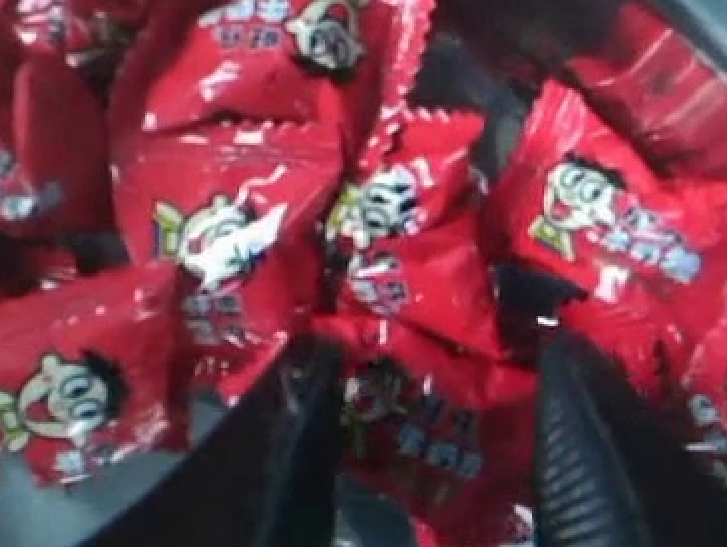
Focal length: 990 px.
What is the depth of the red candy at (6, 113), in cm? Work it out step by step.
True size ≈ 2.6 cm
Endpoints: (6, 31), (6, 232)
Apparent size = 232 - 31 = 201 px
Depth = focal length * true size / apparent size = 990 * 2.6 / 201 = 12.8 cm
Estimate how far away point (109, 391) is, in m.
0.125
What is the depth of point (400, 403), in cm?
12.5
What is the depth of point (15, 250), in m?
0.137
